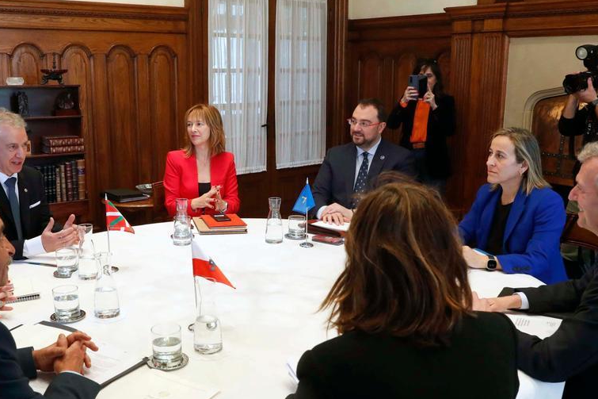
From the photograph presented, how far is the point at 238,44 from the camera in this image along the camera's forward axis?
650cm

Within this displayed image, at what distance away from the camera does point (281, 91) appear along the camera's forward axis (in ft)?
22.8

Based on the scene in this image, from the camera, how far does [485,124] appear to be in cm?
610

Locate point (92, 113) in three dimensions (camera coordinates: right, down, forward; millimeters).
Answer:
(-1765, -729, 5530)

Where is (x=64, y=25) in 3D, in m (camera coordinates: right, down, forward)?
(-1.90, -1.41, 5.27)

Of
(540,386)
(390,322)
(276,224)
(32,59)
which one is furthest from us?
(32,59)

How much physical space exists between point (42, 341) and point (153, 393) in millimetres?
501

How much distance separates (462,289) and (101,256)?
1723 mm

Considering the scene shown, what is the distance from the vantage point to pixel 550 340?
6.37ft

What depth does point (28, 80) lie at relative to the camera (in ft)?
16.9

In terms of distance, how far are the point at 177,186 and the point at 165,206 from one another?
1.25ft

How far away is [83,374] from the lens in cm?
181

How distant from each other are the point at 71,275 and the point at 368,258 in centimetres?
169

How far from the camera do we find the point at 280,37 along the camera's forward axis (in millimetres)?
6852

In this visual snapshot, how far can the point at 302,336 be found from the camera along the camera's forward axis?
2165 millimetres

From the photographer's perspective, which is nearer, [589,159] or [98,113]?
[589,159]

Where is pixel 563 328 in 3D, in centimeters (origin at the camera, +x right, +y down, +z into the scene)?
(76, 37, 195)

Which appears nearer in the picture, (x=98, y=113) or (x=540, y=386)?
(x=540, y=386)

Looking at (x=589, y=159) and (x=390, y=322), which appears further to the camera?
(x=589, y=159)

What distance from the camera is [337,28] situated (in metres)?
7.31

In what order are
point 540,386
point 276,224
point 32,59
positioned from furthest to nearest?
1. point 32,59
2. point 276,224
3. point 540,386

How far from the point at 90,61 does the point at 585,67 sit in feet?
12.9

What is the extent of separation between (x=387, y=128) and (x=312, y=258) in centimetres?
393
